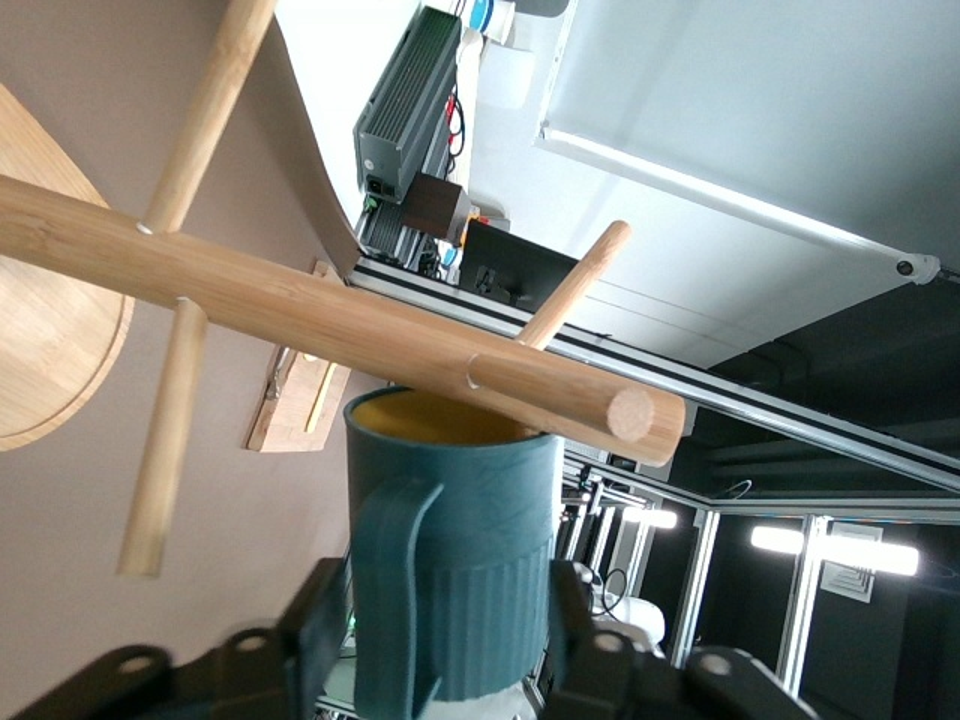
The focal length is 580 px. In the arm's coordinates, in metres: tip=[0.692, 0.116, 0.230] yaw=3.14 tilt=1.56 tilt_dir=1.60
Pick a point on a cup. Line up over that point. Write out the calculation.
Cup: at (450, 563)
Spot straight below the gripper: (448, 586)
Offset right in the picture ≈ 0.011 m
Offset up in the picture ≈ 0.010 m
Picture right, in the arm's axes = (cos(yaw), sin(yaw)) = (cos(3.14), sin(3.14)) = (-1.000, 0.002)
Picture up, in the arm's axes = (-sin(yaw), cos(yaw)) = (-0.002, -1.000)
Move = offset right · picture right + offset up · picture up = 0.011 · (-1.000, 0.002) + 0.010 · (-0.002, -1.000) = (-0.011, -0.010) m
Goal = tip + move = (0.692, 0.116) + (-0.011, -0.010) = (0.681, 0.106) m
Distance to move = √((-0.011)² + (-0.010)²) = 0.015 m
Already lined up (within 0.02 m)? 0.015 < 0.02, so yes
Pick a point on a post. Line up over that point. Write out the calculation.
Post: at (330, 323)
Spot straight below the gripper: (448, 586)
Offset right in the picture ≈ 0.060 m (as if seen from straight overhead; perspective puts the point's pixel left of the landing spot)
Offset up in the picture ≈ -0.016 m (as if seen from straight overhead; perspective puts the point's pixel above the landing spot)
Picture right, in the arm's axes = (cos(yaw), sin(yaw)) = (cos(3.14), sin(3.14)) = (-1.000, 0.002)
Picture up, in the arm's axes = (-sin(yaw), cos(yaw)) = (-0.002, -1.000)
Move = offset right · picture right + offset up · picture up = 0.060 · (-1.000, 0.002) + (-0.016) · (-0.002, -1.000) = (-0.060, 0.016) m
Goal = tip + move = (0.692, 0.116) + (-0.060, 0.016) = (0.632, 0.132) m
Distance to move = √((-0.060)² + 0.016²) = 0.062 m
Already lined up (within 0.02 m)? 0.062 ≥ 0.02, so no
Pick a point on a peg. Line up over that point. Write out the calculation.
Peg: at (569, 285)
Spot straight below the gripper: (448, 586)
Offset right in the picture ≈ 0.097 m
Offset up in the picture ≈ -0.054 m (as if seen from straight overhead; perspective puts the point's pixel above the landing spot)
Picture right, in the arm's axes = (cos(yaw), sin(yaw)) = (cos(3.14), sin(3.14)) = (-1.000, 0.002)
Picture up, in the arm's axes = (-sin(yaw), cos(yaw)) = (-0.002, -1.000)
Move = offset right · picture right + offset up · picture up = 0.097 · (-1.000, 0.002) + (-0.054) · (-0.002, -1.000) = (-0.097, 0.054) m
Goal = tip + move = (0.692, 0.116) + (-0.097, 0.054) = (0.595, 0.170) m
Distance to move = √((-0.097)² + 0.054²) = 0.111 m
Already lined up (within 0.02 m)? 0.111 ≥ 0.02, so no
